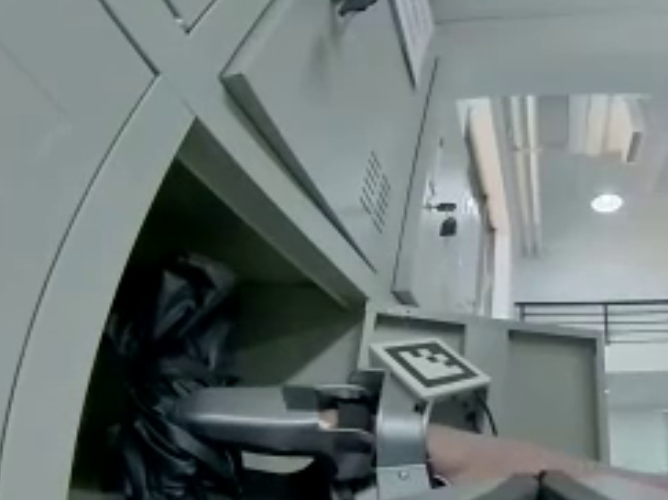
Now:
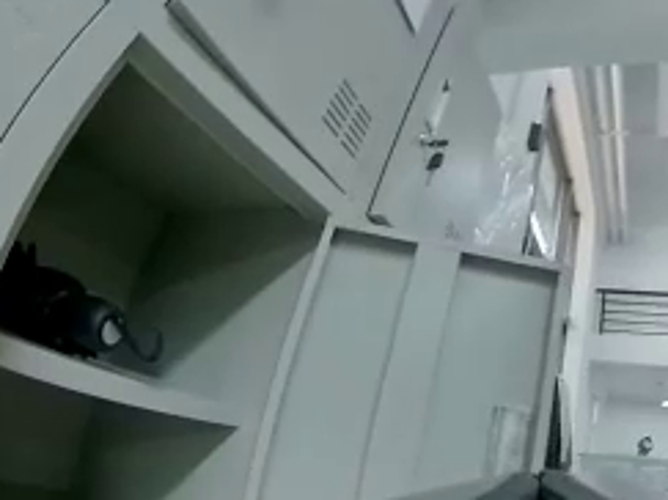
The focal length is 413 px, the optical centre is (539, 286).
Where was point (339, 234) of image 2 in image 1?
[380, 321]
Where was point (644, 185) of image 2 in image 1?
[557, 199]
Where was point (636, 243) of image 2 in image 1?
[550, 254]
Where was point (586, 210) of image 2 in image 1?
[502, 225]
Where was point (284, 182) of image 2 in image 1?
[326, 270]
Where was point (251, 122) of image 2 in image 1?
[305, 215]
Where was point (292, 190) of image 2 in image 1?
[333, 277]
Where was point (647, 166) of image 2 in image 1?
[559, 181]
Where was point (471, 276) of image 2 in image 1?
[521, 353]
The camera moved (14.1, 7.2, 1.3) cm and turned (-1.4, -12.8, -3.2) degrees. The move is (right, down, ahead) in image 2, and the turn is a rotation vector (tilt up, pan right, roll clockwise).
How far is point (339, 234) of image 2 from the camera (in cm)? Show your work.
In image 1: (380, 321)
Lens distortion: too large to triangulate
Estimated depth ~ 41.0 cm
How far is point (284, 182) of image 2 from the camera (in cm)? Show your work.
In image 1: (326, 270)
Lens distortion: too large to triangulate
Estimated depth ~ 35.1 cm
